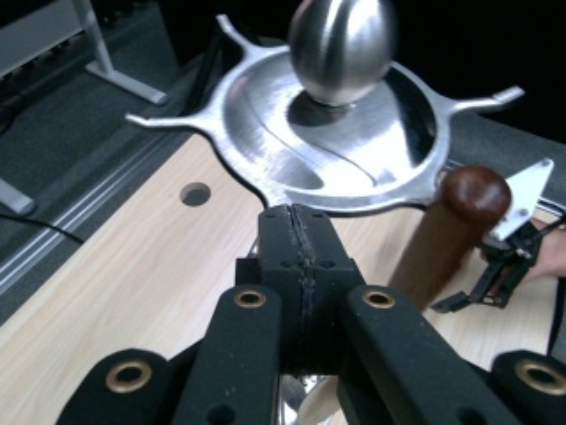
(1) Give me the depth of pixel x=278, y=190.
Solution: 11.7 centimeters.
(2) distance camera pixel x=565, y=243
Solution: 43.9 centimeters.
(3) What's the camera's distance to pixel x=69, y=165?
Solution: 149.2 centimeters.
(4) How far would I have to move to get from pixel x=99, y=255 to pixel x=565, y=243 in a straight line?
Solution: 57.9 centimeters.
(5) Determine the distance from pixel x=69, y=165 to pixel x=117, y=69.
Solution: 64.0 centimeters.
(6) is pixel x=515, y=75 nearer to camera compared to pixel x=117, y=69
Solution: Yep.
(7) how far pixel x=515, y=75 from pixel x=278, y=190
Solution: 148.7 centimeters.
